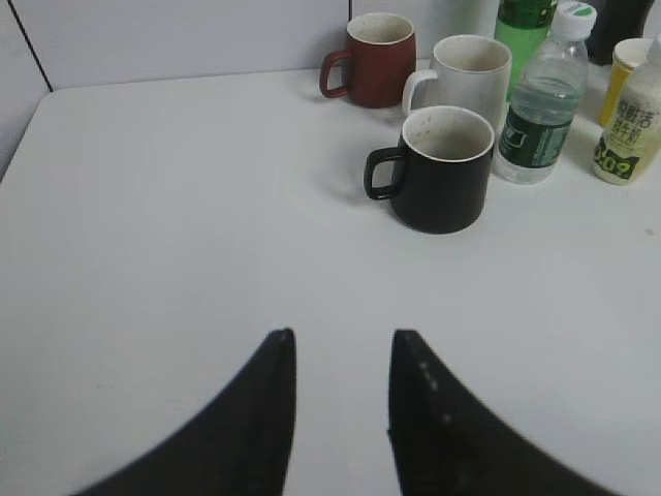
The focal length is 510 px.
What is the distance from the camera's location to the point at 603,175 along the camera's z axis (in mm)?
522

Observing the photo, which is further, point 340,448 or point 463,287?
point 463,287

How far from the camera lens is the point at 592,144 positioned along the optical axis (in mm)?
568

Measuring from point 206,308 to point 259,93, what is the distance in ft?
1.076

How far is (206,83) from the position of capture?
2.196ft

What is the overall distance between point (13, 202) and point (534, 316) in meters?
0.507

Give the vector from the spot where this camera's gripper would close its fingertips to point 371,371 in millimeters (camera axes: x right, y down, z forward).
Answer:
(28, 71, 265)

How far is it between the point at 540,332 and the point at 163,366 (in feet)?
0.969

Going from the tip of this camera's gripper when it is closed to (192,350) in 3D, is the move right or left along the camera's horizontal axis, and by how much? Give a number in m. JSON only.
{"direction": "left", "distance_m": 0.111}

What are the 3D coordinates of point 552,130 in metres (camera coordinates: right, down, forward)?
(0.203, -0.092, 0.471)

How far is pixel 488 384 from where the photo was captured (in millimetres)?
375

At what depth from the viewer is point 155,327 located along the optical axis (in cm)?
41.5

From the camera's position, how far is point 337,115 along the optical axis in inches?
24.20

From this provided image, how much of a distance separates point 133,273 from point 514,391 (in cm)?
32.9

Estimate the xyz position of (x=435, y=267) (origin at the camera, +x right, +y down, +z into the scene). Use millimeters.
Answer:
(93, 33, 452)

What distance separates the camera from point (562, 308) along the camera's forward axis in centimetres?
42.0

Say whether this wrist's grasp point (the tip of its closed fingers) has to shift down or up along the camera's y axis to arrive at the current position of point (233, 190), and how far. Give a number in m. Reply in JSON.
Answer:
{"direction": "up", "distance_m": 0.077}

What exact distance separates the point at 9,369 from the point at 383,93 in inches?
18.09

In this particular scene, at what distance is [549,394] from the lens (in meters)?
0.370

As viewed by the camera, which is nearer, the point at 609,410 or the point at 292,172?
the point at 609,410

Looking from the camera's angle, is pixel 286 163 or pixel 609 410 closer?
pixel 609 410

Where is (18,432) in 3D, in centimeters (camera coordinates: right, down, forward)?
(-21.9, 14.1, 35.8)

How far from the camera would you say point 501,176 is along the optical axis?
20.91 inches

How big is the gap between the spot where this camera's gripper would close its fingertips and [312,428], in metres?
0.258

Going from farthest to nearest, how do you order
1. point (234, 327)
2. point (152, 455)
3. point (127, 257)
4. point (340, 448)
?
point (127, 257)
point (234, 327)
point (340, 448)
point (152, 455)

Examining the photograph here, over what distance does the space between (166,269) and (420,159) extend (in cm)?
24.4

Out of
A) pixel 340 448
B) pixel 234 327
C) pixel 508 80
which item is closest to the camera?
pixel 340 448
